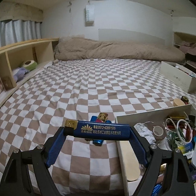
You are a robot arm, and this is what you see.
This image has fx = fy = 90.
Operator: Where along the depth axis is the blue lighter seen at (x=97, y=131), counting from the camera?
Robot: The depth is 101 mm.
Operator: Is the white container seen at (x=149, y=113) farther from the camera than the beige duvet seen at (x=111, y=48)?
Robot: no
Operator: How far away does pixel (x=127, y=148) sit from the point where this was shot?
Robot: It's roughly 164 mm from the lens.
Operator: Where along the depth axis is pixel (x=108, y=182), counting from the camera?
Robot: 117 mm.
